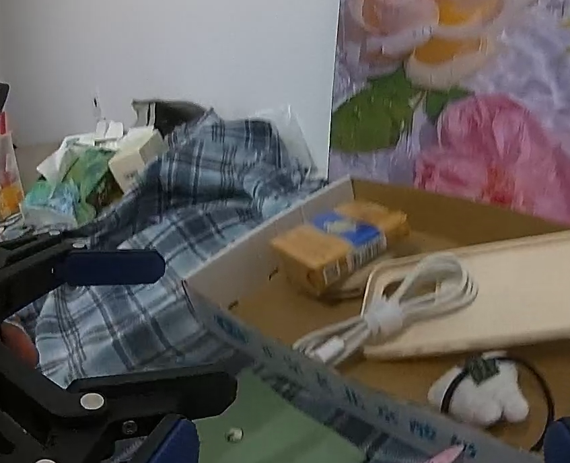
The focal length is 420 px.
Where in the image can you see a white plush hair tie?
(481, 395)

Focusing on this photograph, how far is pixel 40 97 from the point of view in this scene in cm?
142.9

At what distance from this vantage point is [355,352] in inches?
9.05

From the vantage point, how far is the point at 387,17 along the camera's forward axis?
0.36 metres

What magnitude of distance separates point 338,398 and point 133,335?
15.4 cm

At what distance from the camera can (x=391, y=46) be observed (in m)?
0.36

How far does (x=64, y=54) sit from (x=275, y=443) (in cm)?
132.5

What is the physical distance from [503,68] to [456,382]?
0.26m

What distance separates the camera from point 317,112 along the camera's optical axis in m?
0.52

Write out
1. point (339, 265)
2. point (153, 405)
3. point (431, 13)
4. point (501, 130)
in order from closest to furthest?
1. point (153, 405)
2. point (339, 265)
3. point (501, 130)
4. point (431, 13)

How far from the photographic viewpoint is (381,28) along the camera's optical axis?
0.37 metres

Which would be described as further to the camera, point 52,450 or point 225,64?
point 225,64

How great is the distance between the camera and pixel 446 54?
322 mm

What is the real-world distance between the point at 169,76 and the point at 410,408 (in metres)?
0.73

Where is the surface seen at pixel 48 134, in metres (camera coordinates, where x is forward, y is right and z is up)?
(1.483, -0.990, 0.427)

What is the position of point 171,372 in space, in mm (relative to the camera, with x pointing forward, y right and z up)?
(118, -36, -41)

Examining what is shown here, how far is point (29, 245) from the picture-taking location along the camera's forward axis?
0.615 ft

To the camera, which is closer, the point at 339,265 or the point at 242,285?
the point at 339,265
